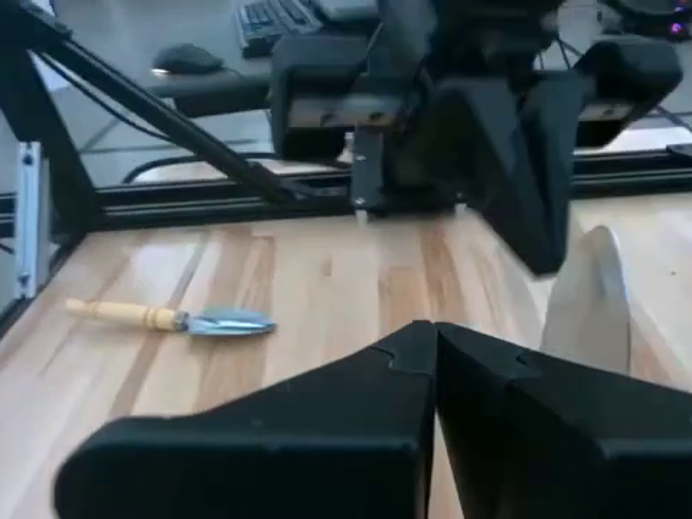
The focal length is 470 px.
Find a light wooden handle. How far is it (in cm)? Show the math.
Location: (118, 312)
Opposite edges: (66, 305), (182, 322)
Apparent span = √((182 - 66)² + (322 - 305)²) = 117 px
True span ≈ 10.1 cm
Depth = focal length × true span / apparent span = 470 × 10.1 / 117 = 40.6 cm
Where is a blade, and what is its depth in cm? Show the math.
Location: (218, 322)
Opposite edges: (186, 322), (274, 322)
Apparent span = 274 - 186 = 88 px
True span ≈ 7.3 cm
Depth = focal length × true span / apparent span = 470 × 7.3 / 88 = 39.0 cm
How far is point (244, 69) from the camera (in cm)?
76.4
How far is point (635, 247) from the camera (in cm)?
45.0
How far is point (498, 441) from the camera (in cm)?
6.5
